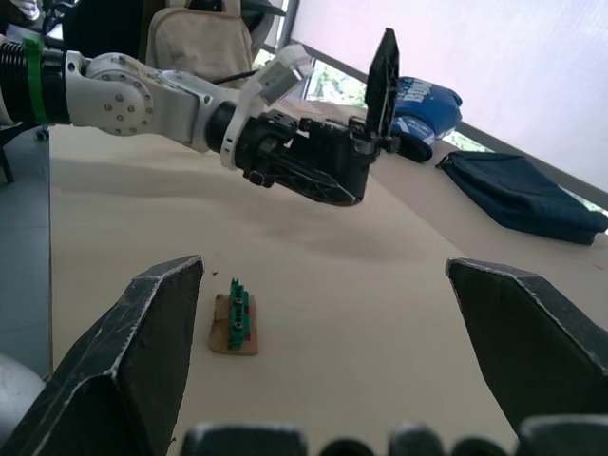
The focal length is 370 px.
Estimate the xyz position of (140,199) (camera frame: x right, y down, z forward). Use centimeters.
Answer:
(-15.9, -2.5, 35.9)

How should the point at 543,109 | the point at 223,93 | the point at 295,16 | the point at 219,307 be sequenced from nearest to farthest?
the point at 219,307, the point at 223,93, the point at 543,109, the point at 295,16

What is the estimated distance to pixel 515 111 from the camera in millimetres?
834

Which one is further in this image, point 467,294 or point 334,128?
point 334,128

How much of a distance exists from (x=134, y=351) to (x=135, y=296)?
0.041 ft

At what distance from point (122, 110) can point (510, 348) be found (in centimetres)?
32.9

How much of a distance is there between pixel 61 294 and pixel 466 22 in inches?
41.33

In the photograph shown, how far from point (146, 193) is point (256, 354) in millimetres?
216

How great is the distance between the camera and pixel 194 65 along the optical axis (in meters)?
0.892

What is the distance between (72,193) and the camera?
1.104 feet

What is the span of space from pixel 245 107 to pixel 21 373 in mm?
380

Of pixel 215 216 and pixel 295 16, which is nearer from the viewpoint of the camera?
pixel 215 216

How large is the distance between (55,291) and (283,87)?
231mm

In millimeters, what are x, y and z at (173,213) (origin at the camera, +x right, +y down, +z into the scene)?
(-125, -11, 354)

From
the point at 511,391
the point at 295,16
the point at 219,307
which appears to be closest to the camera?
the point at 511,391

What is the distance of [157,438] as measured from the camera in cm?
6.8

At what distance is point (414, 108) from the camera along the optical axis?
0.782 meters

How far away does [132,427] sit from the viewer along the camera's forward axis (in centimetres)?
6.1

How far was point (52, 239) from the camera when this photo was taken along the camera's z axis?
0.914 ft

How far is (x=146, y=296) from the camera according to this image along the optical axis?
0.234ft

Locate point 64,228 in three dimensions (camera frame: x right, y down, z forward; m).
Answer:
(-0.191, 0.003, 0.293)

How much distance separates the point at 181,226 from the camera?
1.112ft
